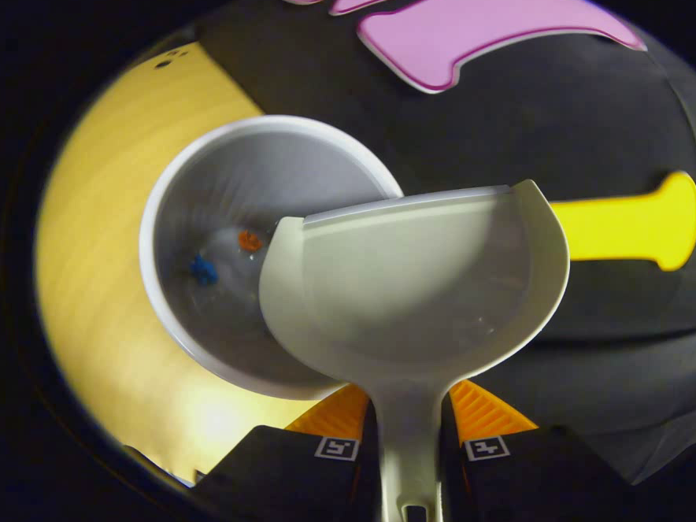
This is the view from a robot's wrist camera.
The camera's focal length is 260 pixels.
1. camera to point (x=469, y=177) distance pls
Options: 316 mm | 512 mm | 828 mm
316 mm
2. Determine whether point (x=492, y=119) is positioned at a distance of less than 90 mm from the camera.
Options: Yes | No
No
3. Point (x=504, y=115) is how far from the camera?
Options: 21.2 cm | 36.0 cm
21.2 cm
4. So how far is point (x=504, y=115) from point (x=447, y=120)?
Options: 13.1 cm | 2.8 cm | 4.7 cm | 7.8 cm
7.8 cm
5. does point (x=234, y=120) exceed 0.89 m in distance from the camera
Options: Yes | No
No
